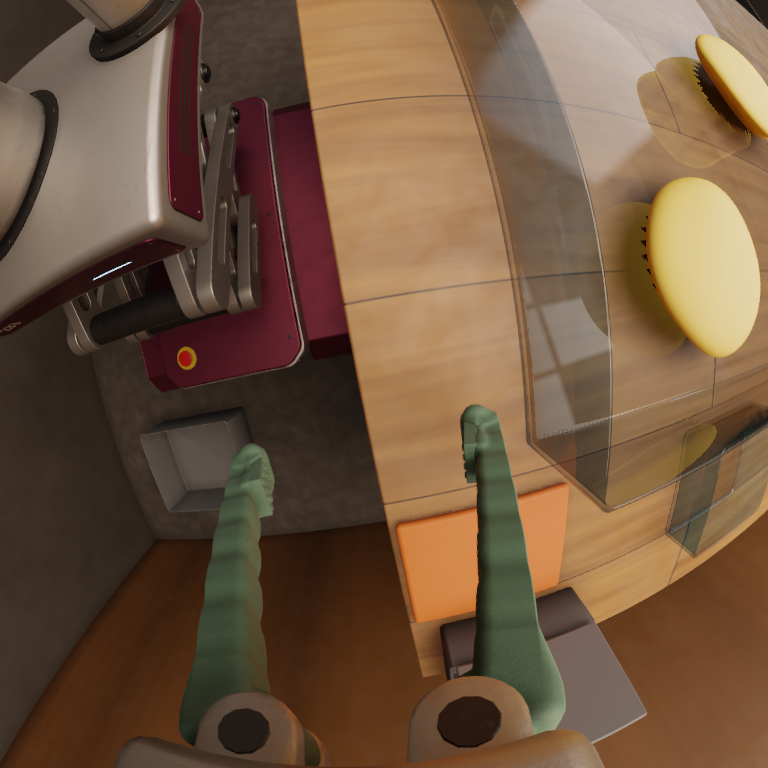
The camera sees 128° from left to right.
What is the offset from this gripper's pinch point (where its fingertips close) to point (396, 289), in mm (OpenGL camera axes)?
(17, 86, -21)

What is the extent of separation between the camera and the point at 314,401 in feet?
3.083

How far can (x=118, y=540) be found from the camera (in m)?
0.817

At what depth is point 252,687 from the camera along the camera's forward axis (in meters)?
0.044

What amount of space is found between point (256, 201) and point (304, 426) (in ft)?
1.993

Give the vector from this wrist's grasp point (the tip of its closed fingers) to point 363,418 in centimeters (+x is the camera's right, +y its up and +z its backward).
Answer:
(-4.7, -6.4, -78.6)

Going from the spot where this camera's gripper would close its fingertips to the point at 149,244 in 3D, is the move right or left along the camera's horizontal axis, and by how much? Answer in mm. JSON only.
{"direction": "left", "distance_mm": 141}

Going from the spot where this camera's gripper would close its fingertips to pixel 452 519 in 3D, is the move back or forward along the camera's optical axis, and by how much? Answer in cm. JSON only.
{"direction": "forward", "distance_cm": 4.6}

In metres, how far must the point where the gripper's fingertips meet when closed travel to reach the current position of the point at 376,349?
0.059

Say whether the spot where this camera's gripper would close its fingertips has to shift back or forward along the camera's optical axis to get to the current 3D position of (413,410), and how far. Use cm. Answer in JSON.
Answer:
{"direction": "forward", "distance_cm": 3.7}

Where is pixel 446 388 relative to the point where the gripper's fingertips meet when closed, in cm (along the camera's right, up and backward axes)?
(4.7, 2.9, -3.5)

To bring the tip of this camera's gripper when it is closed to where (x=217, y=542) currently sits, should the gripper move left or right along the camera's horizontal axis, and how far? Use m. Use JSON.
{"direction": "left", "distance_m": 0.042}

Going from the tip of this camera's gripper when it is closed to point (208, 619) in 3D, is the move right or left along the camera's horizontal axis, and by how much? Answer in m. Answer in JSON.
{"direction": "left", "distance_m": 0.030}

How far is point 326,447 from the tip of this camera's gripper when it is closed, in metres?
0.828

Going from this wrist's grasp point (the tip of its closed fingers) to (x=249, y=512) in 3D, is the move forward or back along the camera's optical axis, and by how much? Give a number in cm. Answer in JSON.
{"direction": "back", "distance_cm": 5.9}

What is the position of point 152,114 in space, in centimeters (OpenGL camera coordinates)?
(-14.6, 17.0, -13.5)

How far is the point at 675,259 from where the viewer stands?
148 mm

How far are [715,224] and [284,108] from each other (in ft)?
2.807

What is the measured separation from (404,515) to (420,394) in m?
0.085

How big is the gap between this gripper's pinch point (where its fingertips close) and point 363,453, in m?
0.827
